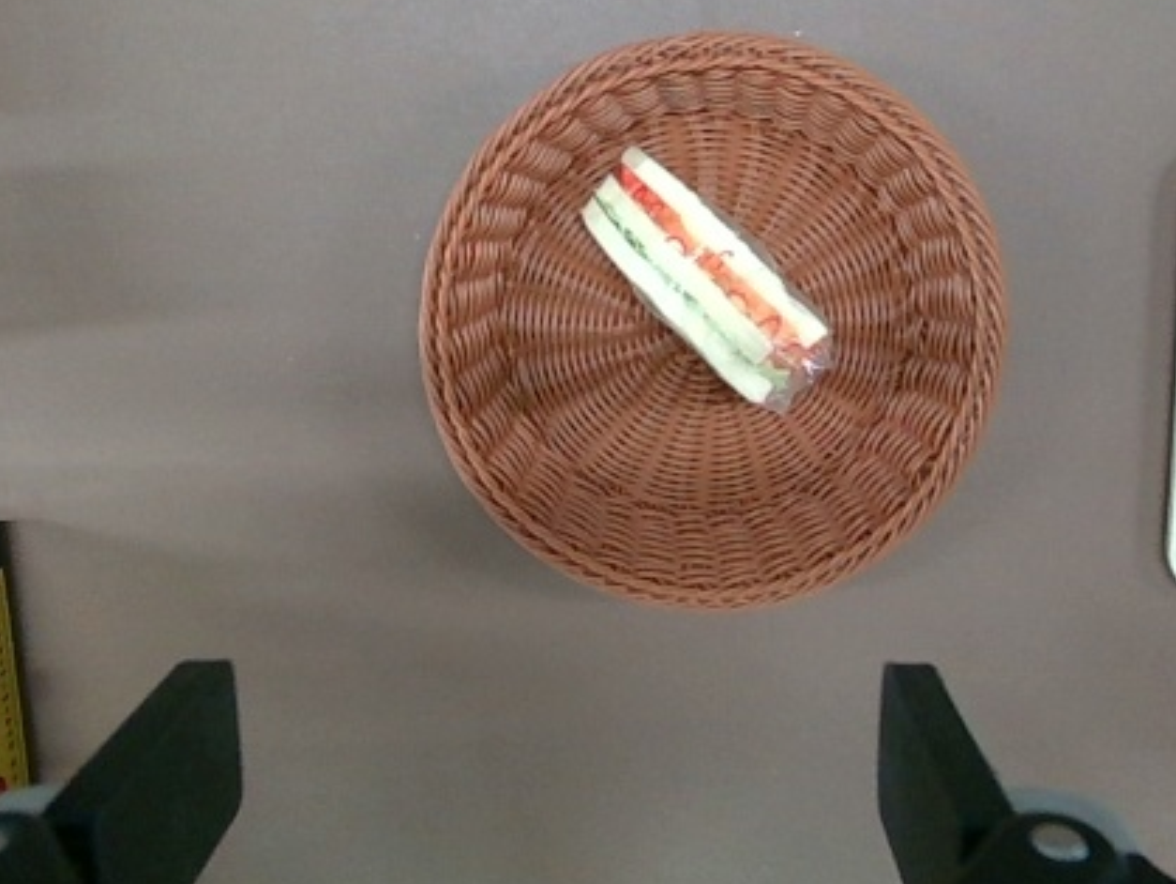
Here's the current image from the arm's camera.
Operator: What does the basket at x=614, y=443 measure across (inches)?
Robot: Probably around 11.3 in.
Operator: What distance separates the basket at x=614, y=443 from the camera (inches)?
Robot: Close to 23.5 in.
